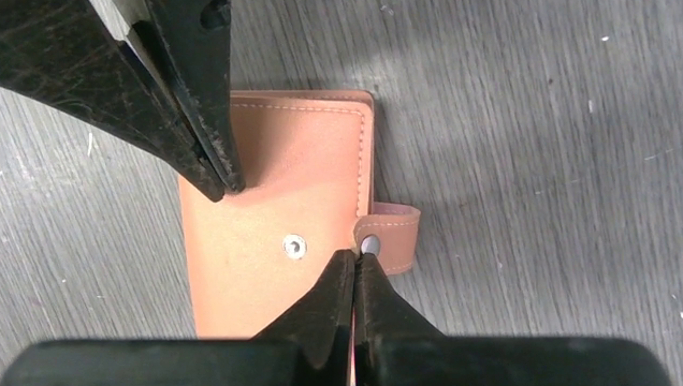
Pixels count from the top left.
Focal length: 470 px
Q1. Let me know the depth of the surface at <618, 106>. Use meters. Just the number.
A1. 0.151

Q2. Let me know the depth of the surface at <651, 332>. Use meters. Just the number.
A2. 0.166

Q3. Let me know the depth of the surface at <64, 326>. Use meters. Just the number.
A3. 0.232

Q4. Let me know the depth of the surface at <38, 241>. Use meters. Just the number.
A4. 0.222

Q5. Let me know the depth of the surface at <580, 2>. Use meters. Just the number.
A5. 0.146

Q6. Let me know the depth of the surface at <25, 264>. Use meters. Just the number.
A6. 0.228

